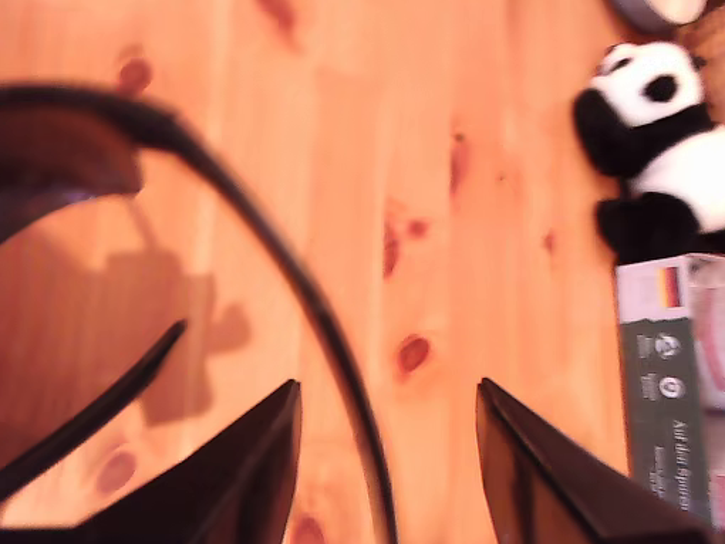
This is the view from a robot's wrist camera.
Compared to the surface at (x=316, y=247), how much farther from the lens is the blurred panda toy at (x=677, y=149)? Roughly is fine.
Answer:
13 centimetres
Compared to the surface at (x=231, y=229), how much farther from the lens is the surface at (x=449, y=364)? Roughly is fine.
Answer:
7 centimetres
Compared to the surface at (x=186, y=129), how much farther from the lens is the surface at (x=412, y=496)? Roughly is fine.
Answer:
4 centimetres
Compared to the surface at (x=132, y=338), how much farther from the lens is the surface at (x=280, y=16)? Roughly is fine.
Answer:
6 centimetres
